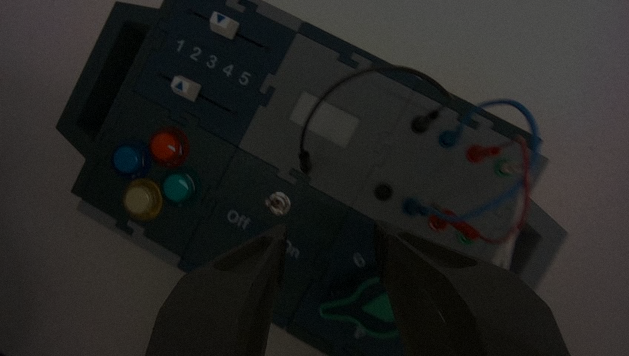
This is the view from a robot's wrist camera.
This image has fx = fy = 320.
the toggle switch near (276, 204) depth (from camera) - 9.6 inches.
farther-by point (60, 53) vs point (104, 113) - 2.9 inches.
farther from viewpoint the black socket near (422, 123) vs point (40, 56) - Point (40, 56).
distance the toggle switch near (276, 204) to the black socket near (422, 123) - 4.9 inches.
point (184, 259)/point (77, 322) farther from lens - Point (77, 322).
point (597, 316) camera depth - 11.9 inches.
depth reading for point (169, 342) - 2.7 inches.
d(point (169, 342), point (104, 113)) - 10.5 inches.
